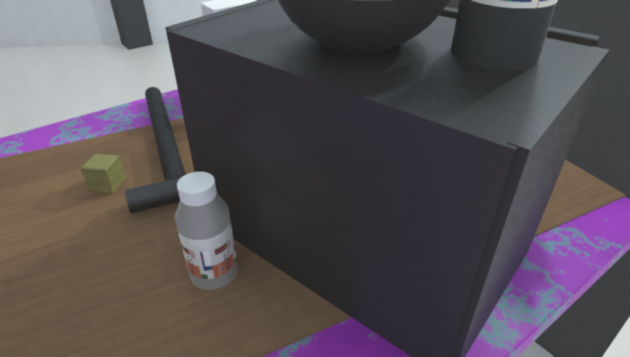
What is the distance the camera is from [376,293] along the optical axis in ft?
1.126

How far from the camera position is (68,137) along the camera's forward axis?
24.71 inches

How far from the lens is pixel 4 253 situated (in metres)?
0.444

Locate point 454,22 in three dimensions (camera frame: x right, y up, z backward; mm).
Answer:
(118, 132, -376)

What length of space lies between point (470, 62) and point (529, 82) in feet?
0.136

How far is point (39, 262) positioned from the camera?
43.4 cm

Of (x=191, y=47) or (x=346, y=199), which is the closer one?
(x=346, y=199)

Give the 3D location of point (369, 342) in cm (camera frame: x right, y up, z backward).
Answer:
(4.5, -13.5, -36.5)

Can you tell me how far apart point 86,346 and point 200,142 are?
195mm

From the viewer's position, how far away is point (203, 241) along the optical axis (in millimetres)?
370

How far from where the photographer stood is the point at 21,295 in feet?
1.318

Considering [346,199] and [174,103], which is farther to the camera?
[174,103]

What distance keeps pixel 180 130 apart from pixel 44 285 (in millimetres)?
290

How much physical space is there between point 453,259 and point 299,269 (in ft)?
0.543

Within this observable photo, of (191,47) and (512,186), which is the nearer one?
(512,186)

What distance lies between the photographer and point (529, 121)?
237 millimetres

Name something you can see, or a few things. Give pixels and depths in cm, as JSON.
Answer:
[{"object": "block", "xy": [103, 172], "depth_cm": 50.4}, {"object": "bottle", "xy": [205, 232], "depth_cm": 36.5}, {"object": "hammer", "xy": [167, 158], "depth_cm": 53.5}]

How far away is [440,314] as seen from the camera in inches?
12.09
